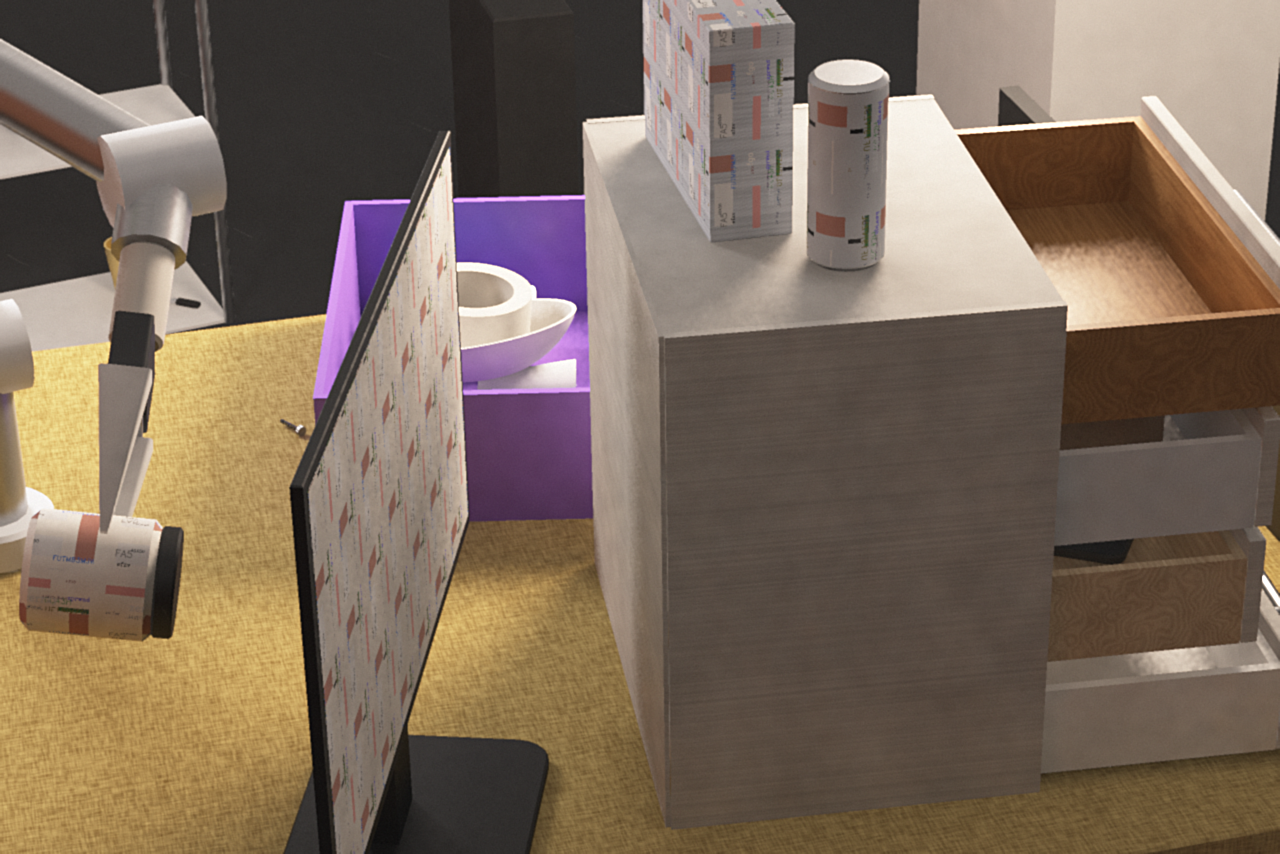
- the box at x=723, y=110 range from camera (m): 1.97
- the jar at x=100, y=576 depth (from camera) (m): 2.04
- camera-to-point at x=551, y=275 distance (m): 2.79
